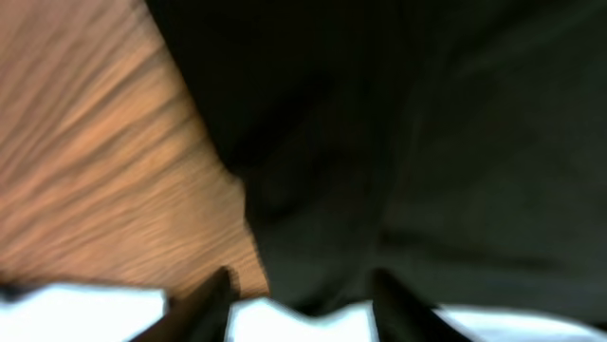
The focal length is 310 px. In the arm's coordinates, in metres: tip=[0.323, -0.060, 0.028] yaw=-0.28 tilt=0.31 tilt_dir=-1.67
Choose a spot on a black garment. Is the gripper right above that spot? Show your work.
Black garment: pixel (403, 113)
Going straight down, the gripper lands at: (295, 200)
Gap right in the image ≈ 0.034 m
Gap up in the image ≈ 0.038 m
Image right, in the arm's axes = (cos(yaw), sin(yaw)) = (cos(-0.28), sin(-0.28)) = (0.961, -0.276)
Image up, in the arm's axes = (-sin(yaw), cos(yaw)) = (0.276, 0.961)
Move = gap right · image right + gap up · image up = 0.034 · (0.961, -0.276) + 0.038 · (0.276, 0.961) = (0.043, 0.027) m
Goal = tip + move = (0.323, -0.060) + (0.043, 0.027) = (0.366, -0.033) m
Distance to move = √(0.043² + 0.027²) = 0.051 m
Lined up (within 0.02 m)? 0.051 ≥ 0.02, so no
